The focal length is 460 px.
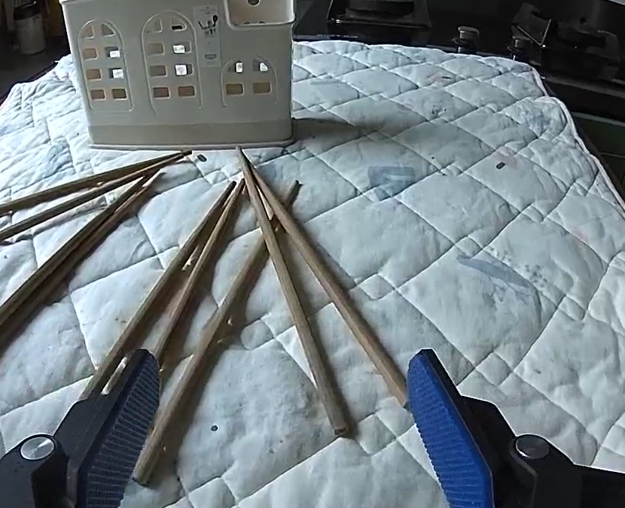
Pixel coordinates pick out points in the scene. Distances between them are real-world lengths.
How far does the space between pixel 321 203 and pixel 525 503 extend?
0.896ft

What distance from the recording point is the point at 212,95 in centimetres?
35.4

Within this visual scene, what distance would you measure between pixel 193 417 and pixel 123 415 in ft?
0.383

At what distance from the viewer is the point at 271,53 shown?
0.337 m

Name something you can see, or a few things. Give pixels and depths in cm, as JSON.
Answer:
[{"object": "utensil holder", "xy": [180, 67], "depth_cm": 33.8}]

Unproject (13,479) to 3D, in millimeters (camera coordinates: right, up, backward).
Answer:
(-49, -39, -59)

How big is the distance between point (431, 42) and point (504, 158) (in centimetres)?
49.9

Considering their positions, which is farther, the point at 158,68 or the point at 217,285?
the point at 158,68

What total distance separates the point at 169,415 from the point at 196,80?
26.3 centimetres

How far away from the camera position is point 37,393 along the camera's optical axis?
19.6cm

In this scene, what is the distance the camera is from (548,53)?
0.779 meters

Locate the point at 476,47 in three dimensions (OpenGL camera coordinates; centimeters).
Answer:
(30.9, 37.8, -76.1)

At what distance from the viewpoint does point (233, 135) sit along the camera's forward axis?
38.0cm

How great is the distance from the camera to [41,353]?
0.214 meters

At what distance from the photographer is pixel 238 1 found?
1.167 feet

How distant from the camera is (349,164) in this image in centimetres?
36.6

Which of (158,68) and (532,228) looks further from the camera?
(158,68)
